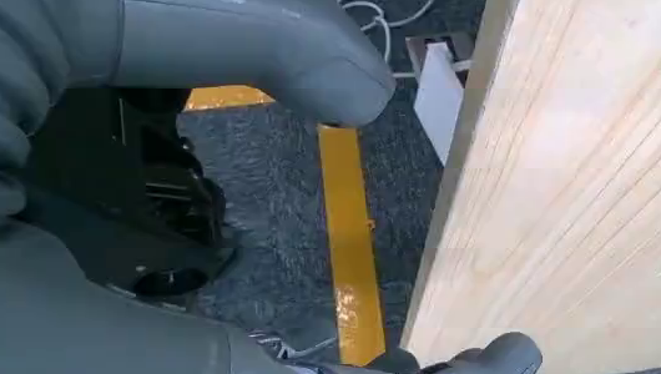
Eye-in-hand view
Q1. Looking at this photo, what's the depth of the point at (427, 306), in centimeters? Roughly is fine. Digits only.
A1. 29

